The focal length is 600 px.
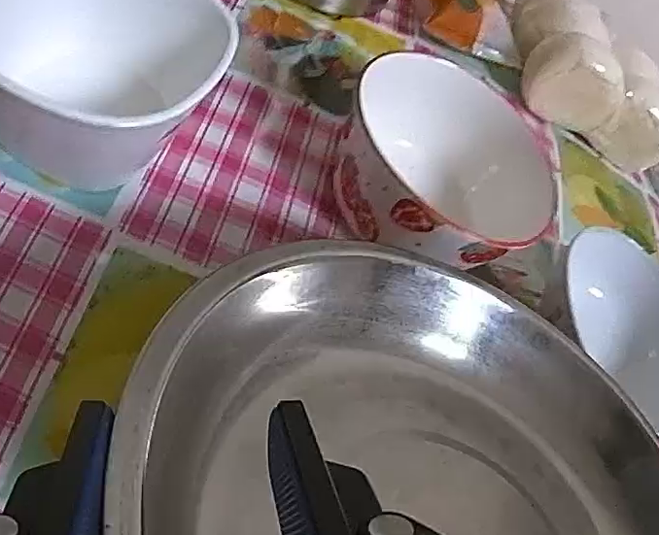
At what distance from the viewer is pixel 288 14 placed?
1.212 feet

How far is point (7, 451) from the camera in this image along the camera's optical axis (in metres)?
0.18

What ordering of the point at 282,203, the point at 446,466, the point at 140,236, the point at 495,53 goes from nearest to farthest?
1. the point at 446,466
2. the point at 140,236
3. the point at 282,203
4. the point at 495,53

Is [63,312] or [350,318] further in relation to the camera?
[63,312]

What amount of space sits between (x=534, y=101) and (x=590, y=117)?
0.164ft

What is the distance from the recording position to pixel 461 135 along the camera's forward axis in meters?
0.32

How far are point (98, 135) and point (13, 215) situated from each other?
0.06m

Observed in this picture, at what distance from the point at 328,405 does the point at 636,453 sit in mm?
122

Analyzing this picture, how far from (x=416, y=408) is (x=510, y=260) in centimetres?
18.3

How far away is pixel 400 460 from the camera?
0.17m

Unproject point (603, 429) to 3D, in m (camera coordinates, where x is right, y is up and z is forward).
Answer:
(0.103, -0.057, 0.198)

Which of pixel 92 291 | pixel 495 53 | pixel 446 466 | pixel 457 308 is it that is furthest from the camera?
pixel 495 53

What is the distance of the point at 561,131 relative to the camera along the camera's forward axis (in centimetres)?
44.1

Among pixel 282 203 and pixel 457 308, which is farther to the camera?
pixel 282 203

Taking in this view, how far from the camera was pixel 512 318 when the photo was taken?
0.20 meters

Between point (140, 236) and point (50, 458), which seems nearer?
point (50, 458)

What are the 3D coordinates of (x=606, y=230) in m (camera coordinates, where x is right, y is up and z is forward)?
(0.155, 0.020, 0.305)

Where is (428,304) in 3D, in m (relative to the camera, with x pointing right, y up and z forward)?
(0.032, -0.012, 0.192)

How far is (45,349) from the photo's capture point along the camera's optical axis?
0.668ft

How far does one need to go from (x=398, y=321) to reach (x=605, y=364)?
19.7 centimetres

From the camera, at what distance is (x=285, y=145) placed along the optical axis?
1.006 ft

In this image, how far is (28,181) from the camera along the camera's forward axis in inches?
9.15

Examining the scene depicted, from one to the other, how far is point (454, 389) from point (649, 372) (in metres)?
0.19
